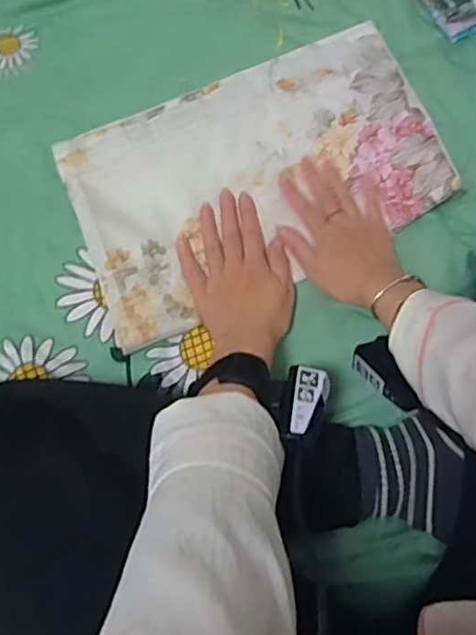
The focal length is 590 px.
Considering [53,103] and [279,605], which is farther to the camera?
[53,103]

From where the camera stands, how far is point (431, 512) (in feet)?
1.728

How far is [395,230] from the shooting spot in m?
0.579

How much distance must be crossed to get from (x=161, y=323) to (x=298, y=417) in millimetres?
175

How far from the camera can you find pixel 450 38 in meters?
0.615

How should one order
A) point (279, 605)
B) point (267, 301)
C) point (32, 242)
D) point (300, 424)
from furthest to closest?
point (32, 242) → point (267, 301) → point (300, 424) → point (279, 605)

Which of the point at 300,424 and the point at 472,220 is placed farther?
the point at 472,220

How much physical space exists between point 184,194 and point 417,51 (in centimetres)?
30.8

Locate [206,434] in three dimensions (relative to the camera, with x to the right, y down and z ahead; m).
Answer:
(-0.018, 0.072, 0.408)

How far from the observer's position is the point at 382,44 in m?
0.605

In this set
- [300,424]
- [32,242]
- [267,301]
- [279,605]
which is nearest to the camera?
[279,605]

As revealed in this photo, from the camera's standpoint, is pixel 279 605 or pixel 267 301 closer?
pixel 279 605

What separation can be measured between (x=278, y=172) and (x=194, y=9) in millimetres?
225

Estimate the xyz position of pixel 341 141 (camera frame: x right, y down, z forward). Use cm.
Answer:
(11.0, -18.7, 60.0)

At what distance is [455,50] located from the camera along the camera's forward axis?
601mm

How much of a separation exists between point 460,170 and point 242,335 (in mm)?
293

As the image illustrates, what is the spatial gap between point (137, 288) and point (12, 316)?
0.117 m

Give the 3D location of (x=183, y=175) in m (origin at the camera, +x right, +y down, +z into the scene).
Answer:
(-0.055, -0.146, 0.598)

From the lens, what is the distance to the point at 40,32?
2.154 feet

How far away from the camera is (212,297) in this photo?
0.578 m

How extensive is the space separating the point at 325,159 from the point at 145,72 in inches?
8.86

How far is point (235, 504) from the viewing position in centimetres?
36.9

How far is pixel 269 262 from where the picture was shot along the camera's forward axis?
589 mm
